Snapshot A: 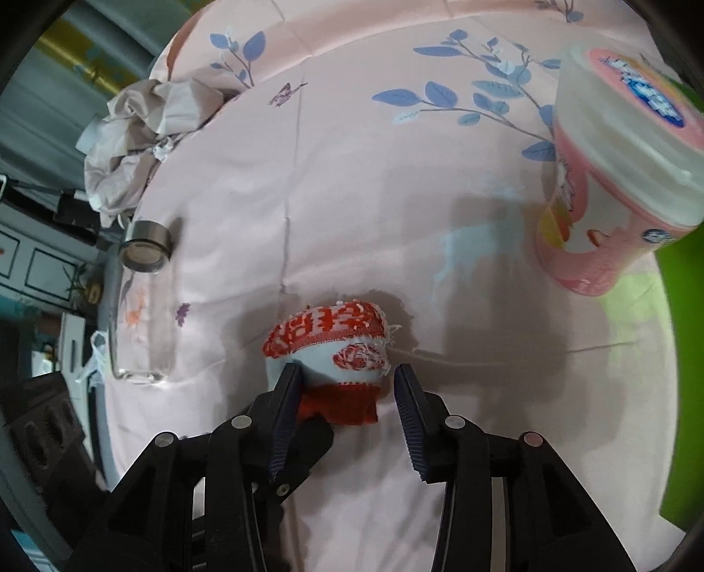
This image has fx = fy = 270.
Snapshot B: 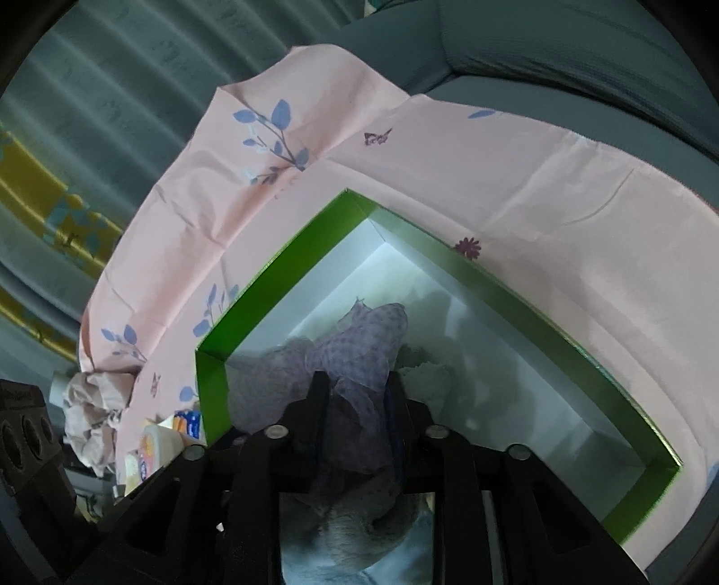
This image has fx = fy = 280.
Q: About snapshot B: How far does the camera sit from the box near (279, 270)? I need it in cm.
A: roughly 21.9 cm
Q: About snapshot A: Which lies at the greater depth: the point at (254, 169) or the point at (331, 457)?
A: the point at (254, 169)
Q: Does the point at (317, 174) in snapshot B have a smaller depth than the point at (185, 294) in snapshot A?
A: no
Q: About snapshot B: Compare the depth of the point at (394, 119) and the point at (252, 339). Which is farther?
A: the point at (394, 119)
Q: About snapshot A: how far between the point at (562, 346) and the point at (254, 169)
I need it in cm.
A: roughly 27.4 cm
